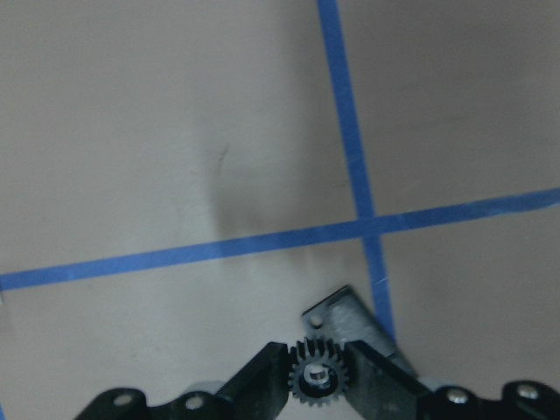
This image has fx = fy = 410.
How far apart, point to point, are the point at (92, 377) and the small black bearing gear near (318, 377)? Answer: 7.1 inches
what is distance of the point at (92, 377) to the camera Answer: 9.6 inches
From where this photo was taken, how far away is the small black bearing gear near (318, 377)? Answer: 4.8 inches
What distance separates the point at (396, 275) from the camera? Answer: 9.0 inches
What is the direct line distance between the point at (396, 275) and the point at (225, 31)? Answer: 6.3 inches
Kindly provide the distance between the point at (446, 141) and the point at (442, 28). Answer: 2.2 inches
